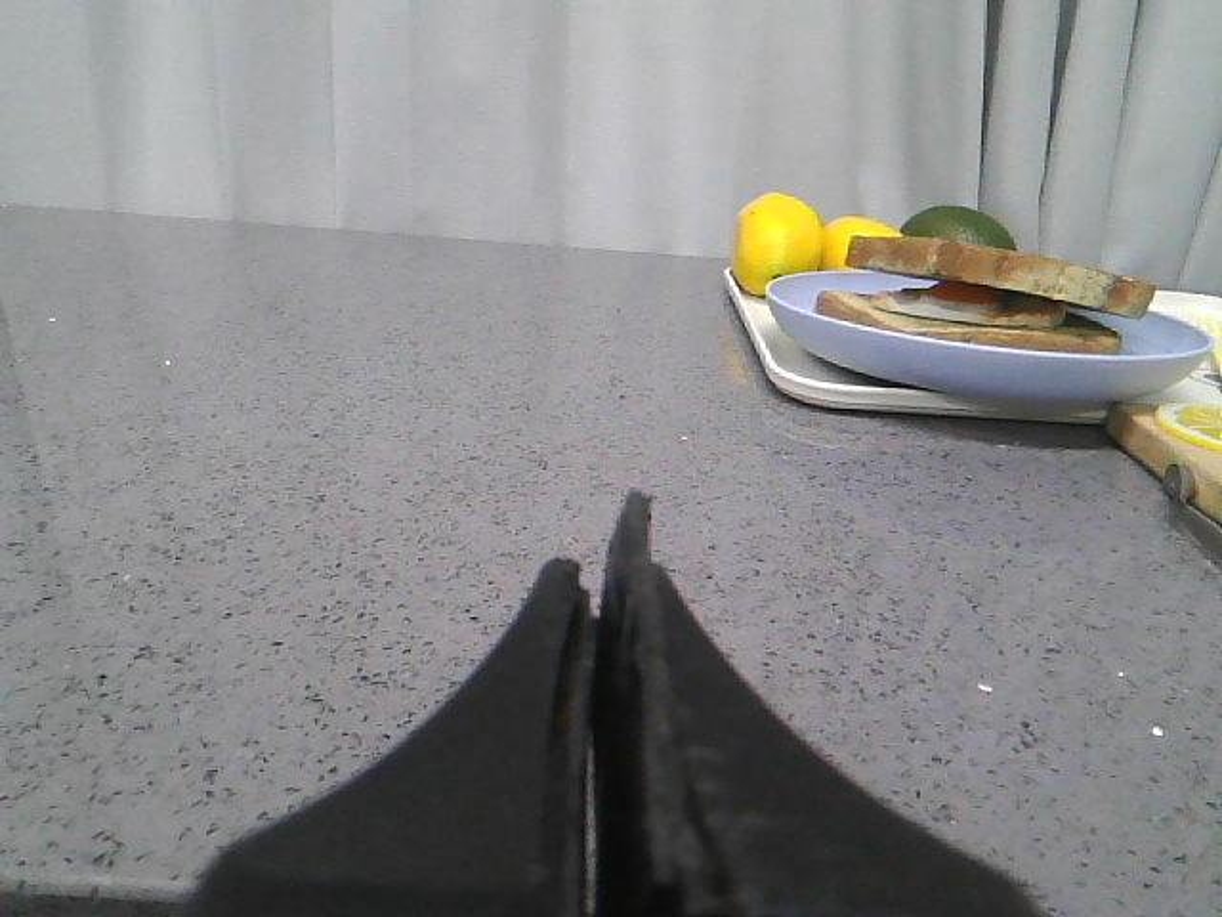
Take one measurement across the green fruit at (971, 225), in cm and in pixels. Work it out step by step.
Real size ≈ 6.4 cm
Edges: (911, 217), (1007, 230)
Size in pixels = √((1007 − 911)² + (230 − 217)²) = 97 px
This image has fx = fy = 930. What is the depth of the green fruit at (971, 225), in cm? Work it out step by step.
Depth = focal length × real size ÷ size in pixels = 930 × 6.4 ÷ 97 = 61.4 cm
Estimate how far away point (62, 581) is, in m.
0.283
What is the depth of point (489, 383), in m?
0.468
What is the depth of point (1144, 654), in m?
0.285
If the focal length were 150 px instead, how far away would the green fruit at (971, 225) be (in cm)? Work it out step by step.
Depth = focal length × real size ÷ size in pixels = 150 × 6.4 ÷ 97 = 9.9 cm
